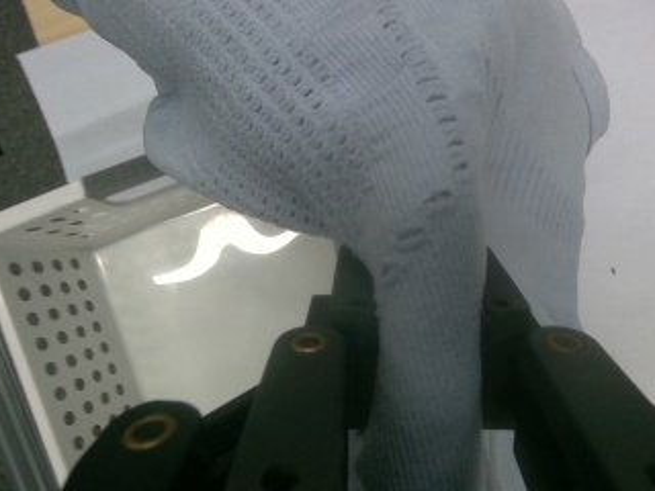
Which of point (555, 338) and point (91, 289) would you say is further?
point (91, 289)

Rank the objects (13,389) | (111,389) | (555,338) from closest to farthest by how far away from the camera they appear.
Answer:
(555,338) < (111,389) < (13,389)

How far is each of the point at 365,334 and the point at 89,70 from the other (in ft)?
1.106

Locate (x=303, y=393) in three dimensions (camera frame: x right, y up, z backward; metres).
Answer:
(-0.003, -0.021, -0.062)

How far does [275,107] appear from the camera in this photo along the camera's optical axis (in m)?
0.087

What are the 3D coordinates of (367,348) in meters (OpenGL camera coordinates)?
(0.007, -0.019, -0.081)

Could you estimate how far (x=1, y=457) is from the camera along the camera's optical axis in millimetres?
1038

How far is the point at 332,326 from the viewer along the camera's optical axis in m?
0.080

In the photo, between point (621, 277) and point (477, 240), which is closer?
point (477, 240)

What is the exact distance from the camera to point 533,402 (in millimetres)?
65

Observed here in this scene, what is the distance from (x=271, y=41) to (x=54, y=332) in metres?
0.255

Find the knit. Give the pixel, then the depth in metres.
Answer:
[416,185], 0.080 metres

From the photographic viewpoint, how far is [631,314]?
0.308 meters

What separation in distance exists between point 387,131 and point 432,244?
2.3cm

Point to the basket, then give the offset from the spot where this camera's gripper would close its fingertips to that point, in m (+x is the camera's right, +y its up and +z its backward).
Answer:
[44,297], offset (-0.186, -0.023, -0.164)

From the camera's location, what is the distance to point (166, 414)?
64mm

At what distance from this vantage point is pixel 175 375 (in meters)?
0.328

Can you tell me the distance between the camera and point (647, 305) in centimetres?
30.7

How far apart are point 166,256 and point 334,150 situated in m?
0.271
